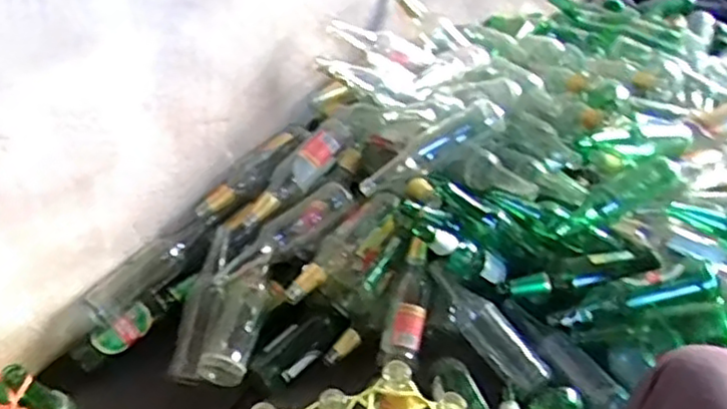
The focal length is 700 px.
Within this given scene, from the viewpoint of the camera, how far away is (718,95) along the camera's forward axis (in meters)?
1.551

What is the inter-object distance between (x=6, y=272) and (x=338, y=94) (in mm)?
655

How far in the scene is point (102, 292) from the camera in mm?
1113

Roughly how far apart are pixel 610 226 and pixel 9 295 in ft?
3.237

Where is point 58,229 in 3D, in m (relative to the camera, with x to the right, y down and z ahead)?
(-0.457, 0.037, 1.039)

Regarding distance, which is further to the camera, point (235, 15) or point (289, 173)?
point (289, 173)

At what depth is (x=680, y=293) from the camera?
3.599ft

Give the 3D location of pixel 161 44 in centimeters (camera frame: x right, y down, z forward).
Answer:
(-30.3, -24.0, 104.7)

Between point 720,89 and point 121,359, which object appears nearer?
point 121,359

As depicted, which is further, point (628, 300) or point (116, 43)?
point (628, 300)

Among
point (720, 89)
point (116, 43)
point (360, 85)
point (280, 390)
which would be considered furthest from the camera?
point (720, 89)

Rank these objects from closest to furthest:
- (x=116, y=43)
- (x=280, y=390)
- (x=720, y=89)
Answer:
(x=116, y=43) → (x=280, y=390) → (x=720, y=89)

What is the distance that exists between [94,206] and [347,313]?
0.446 metres

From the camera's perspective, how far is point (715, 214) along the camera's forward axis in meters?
1.211

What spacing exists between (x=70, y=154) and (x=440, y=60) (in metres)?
0.657

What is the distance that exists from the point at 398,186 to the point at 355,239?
13.0cm

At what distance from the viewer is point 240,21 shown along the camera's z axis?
3.722 ft

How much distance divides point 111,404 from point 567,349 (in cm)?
73.5

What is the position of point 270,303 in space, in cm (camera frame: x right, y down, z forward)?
(-15.4, 16.3, 114.9)

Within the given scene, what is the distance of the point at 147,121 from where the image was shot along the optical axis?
3.523 ft

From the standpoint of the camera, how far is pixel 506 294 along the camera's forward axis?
3.839ft

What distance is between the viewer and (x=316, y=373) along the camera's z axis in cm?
114.1

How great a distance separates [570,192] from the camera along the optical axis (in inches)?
46.29
